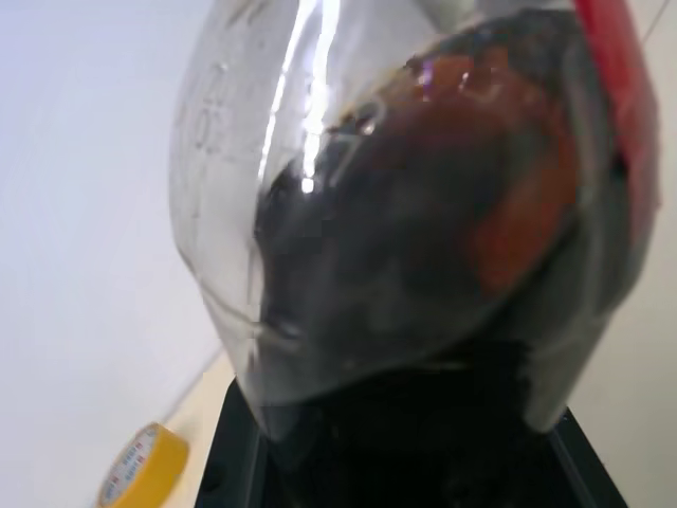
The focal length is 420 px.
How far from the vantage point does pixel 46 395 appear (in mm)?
496

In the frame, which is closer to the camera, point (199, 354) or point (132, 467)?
point (132, 467)

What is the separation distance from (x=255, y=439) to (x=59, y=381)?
1.823 feet

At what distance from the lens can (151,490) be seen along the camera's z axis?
398mm

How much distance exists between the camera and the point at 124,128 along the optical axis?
0.510 meters

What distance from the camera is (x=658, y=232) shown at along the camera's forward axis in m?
0.225

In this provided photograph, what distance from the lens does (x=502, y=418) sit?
2.54 inches

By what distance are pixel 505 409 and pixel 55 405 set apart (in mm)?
593

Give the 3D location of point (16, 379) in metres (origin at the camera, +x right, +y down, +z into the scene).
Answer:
(-0.379, 0.145, 0.483)

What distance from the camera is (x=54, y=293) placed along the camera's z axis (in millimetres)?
509

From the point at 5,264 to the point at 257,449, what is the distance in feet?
1.829

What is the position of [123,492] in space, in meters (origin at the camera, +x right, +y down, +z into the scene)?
(-0.209, 0.228, 0.397)

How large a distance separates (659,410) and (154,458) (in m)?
0.417

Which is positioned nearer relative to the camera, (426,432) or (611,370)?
(426,432)

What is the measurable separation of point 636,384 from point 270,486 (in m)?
0.179

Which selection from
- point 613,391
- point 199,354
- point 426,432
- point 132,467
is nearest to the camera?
point 426,432

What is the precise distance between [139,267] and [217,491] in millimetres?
557

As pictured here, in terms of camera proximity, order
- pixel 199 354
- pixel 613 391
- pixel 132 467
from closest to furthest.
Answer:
pixel 613 391 < pixel 132 467 < pixel 199 354

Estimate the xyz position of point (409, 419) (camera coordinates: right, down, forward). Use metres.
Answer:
(0.010, 0.025, 0.063)

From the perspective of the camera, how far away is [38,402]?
0.492m

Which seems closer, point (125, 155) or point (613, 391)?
point (613, 391)

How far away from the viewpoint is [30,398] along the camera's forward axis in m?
0.488

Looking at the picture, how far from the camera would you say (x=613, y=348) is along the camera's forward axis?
0.199 m
